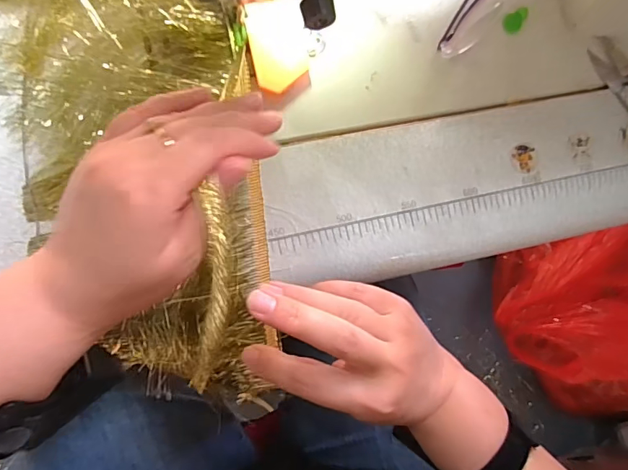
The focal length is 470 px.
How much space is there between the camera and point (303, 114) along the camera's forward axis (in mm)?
349

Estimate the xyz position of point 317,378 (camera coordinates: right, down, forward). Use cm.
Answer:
(0.3, 7.9, 25.5)

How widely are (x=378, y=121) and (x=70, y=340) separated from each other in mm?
248

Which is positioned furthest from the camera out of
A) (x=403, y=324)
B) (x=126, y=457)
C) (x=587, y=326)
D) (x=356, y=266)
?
(x=587, y=326)

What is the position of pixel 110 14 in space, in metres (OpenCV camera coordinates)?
(-0.139, -0.152, 0.338)

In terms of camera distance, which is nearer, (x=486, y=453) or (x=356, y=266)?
(x=486, y=453)

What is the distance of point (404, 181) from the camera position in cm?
35.2

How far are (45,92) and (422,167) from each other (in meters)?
0.27

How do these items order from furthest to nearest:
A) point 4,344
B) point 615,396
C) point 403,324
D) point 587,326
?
point 615,396, point 587,326, point 403,324, point 4,344

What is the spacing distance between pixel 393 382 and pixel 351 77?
22.7cm

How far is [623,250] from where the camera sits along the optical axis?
0.83 m

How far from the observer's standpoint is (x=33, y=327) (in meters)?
0.23

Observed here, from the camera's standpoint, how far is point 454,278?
105.2cm

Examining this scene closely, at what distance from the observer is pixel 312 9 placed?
0.23 metres

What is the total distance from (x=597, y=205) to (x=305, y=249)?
0.24 metres

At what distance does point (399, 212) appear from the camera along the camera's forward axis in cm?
34.8

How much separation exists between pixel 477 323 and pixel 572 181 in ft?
2.46

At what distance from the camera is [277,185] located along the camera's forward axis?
13.47 inches

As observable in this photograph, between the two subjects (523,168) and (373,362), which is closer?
(373,362)

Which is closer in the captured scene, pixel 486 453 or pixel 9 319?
pixel 9 319

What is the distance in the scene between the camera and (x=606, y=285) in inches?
32.78

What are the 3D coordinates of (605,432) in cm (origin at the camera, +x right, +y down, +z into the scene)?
(67.4, 45.8, 101.5)

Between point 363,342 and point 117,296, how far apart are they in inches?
4.78
